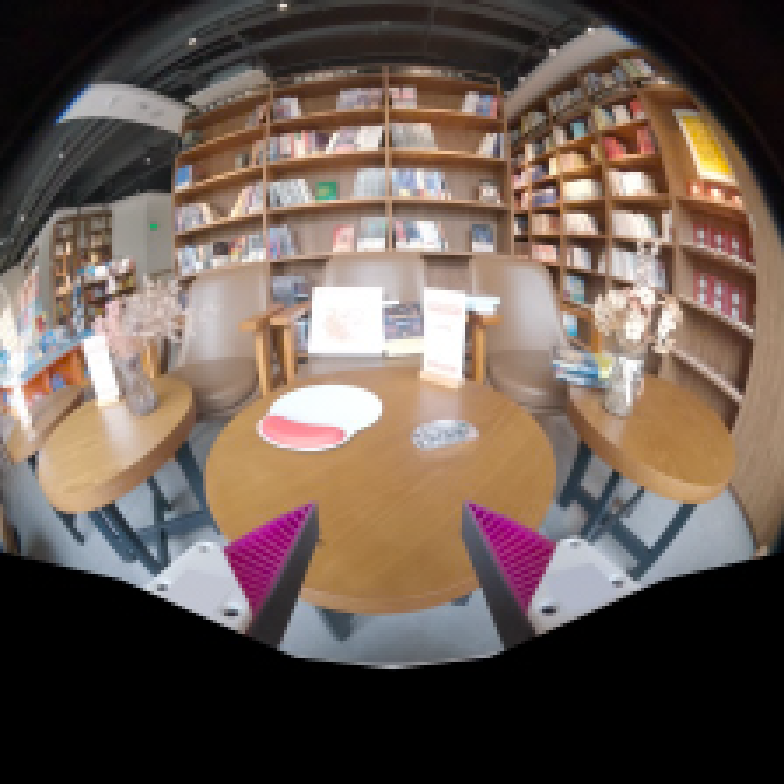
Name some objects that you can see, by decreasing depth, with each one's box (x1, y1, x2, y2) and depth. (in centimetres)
1. book: [332, 224, 354, 252]; 212.9 cm
2. book: [472, 224, 497, 252]; 205.2 cm
3. book: [315, 182, 340, 203]; 189.9 cm
4. brown leather chair: [469, 256, 570, 416]; 127.1 cm
5. brown leather chair: [172, 262, 284, 420]; 125.7 cm
6. white framed picture: [308, 287, 385, 357]; 122.0 cm
7. book: [553, 346, 616, 378]; 73.7 cm
8. white sign stand: [420, 287, 466, 388]; 66.2 cm
9. white and red mouse pad: [256, 385, 382, 452]; 58.2 cm
10. glass vase: [602, 350, 644, 416]; 53.7 cm
11. round wooden side table: [206, 368, 556, 637]; 37.8 cm

